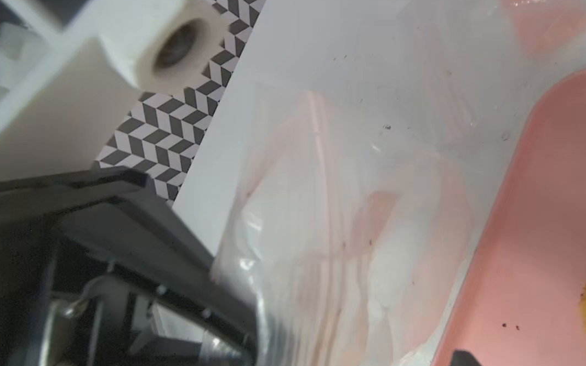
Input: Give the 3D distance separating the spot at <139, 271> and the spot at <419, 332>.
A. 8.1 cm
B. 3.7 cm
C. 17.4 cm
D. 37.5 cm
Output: C
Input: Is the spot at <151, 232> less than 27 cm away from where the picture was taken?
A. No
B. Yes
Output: B
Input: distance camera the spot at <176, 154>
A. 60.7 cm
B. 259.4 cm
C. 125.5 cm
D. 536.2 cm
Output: A
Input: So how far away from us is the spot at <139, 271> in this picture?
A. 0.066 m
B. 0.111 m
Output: B
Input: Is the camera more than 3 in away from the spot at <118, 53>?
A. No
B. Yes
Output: B
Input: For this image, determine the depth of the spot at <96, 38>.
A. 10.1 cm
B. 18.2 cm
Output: A
